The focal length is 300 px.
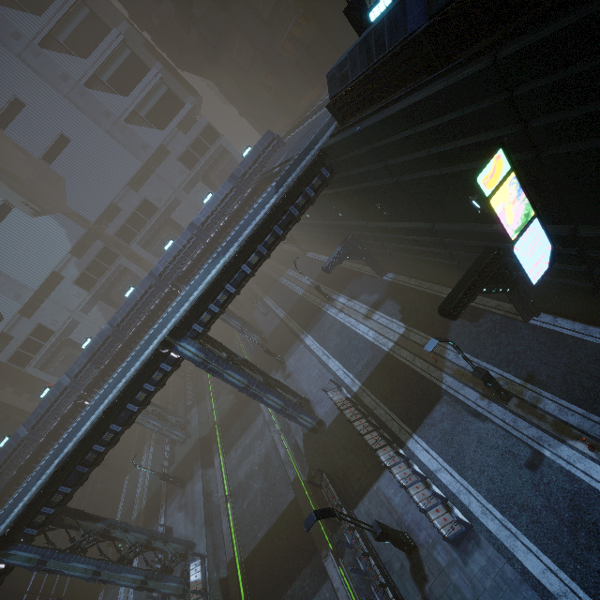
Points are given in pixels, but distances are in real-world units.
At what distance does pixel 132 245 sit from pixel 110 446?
40936 mm

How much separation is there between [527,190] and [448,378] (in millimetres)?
10293

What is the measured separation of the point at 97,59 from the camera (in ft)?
137

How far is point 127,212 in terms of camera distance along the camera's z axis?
156ft

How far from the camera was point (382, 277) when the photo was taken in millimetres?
25688

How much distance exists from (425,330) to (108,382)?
20132 millimetres

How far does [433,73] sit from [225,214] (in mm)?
22673

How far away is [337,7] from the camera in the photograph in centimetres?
2586

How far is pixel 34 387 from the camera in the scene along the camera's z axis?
62.8 m

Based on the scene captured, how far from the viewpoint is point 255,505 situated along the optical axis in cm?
2197

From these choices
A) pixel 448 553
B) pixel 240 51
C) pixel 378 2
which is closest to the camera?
pixel 378 2

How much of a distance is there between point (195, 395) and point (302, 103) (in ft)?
137

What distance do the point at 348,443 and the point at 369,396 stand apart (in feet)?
10.3

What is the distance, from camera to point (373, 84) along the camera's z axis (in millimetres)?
10953

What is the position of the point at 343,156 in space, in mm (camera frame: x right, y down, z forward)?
(2200, -7263, 15141)

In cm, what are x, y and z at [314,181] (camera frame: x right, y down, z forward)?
(78, -636, 1609)

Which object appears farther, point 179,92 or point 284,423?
point 179,92

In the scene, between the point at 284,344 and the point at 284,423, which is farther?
the point at 284,344

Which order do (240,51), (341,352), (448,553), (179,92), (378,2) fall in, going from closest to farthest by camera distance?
(378,2)
(448,553)
(341,352)
(240,51)
(179,92)

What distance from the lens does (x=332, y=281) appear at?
31719 millimetres

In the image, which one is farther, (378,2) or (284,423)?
(284,423)

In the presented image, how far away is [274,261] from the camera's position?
1998 inches

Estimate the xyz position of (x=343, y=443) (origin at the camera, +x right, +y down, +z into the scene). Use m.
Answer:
(2.66, 8.78, 18.31)
